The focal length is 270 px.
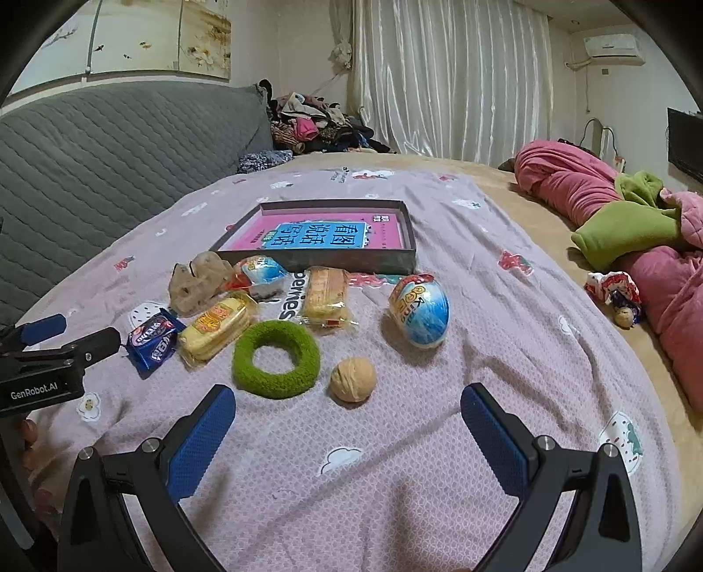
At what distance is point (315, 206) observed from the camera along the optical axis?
532 mm

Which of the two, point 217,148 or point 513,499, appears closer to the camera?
point 513,499

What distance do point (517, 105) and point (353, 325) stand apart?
10.419 ft

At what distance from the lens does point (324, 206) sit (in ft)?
1.742

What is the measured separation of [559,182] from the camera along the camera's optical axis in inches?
22.75

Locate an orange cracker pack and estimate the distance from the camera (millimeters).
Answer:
[326, 293], 257 millimeters

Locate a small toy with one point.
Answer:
(615, 291)

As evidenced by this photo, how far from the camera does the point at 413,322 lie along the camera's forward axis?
0.684 feet

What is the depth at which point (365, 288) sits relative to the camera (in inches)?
12.50

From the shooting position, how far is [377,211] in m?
0.524

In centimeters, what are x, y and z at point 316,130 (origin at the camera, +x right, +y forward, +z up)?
(-22.5, 160.5, 124.6)

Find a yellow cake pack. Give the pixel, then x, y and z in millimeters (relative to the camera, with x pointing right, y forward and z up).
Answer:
[218,326], at (-123, 233, -17)

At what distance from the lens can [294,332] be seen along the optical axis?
0.732 feet

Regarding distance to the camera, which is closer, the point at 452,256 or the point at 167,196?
the point at 452,256

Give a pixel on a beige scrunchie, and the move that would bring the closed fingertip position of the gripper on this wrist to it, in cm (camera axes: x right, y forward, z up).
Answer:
(198,282), offset (-18.0, 15.7, 6.7)

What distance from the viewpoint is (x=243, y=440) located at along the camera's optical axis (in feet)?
0.517

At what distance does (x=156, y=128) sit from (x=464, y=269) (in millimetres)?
1101

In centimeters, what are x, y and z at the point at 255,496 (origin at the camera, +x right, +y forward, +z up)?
(-5.7, 12.8, -11.5)

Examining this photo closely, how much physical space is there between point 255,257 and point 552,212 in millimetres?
874

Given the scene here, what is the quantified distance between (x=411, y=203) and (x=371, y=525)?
1.941 feet

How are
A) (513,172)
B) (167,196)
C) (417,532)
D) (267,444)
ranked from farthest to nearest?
(513,172) > (167,196) > (267,444) > (417,532)

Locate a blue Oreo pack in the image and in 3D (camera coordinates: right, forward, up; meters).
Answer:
(154,339), at (-0.193, 0.217, -0.032)

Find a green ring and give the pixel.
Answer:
[277,359]
